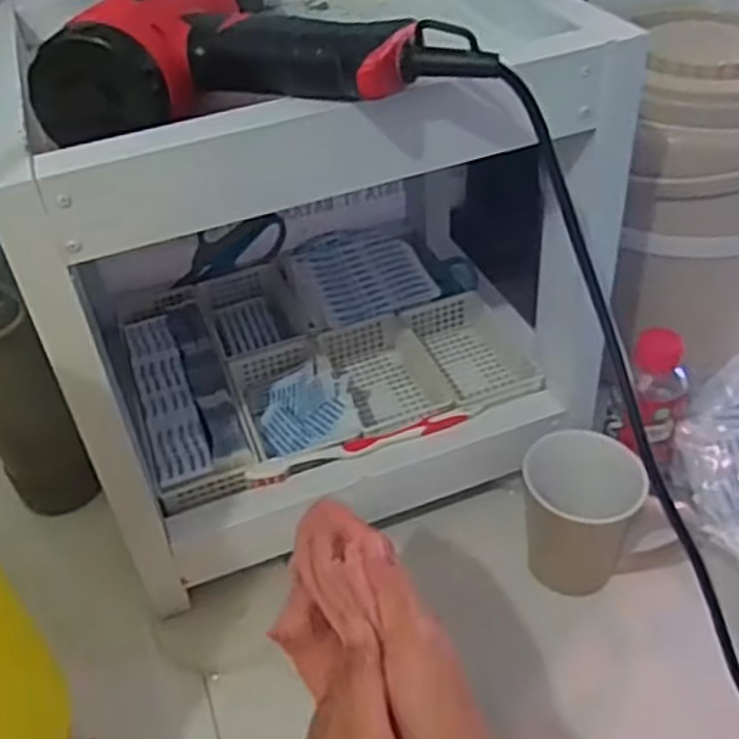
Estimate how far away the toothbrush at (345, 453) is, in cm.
59.8
